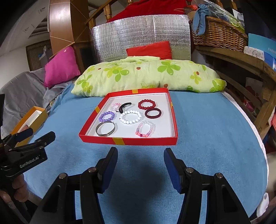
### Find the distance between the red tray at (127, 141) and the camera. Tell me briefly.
Looking through the camera, the red tray at (127, 141) is about 24.7 centimetres away.

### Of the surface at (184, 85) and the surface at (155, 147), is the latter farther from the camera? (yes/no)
no

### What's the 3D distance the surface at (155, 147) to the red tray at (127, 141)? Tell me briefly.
The 3D distance between the surface at (155, 147) and the red tray at (127, 141) comes to 6.8 centimetres.

